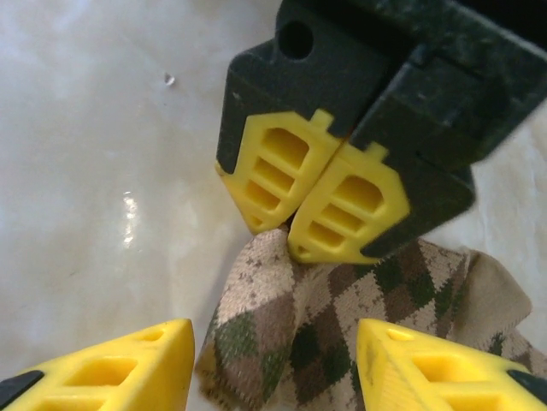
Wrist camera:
Q1. What is the distance between the camera and the point at (x=190, y=282) (m)?
A1. Looks like 0.113 meters.

Q2. what depth is the point at (x=66, y=146) at
Measure in m.
A2. Depth: 0.103 meters.

Q3. Can you tell how far the argyle sock at (x=342, y=343) is from the camera (m)?
A3. Estimated at 0.126 meters.

Q4. i need the depth for the point at (x=533, y=33)
Measure in m.
A4. 0.044 meters, roughly.

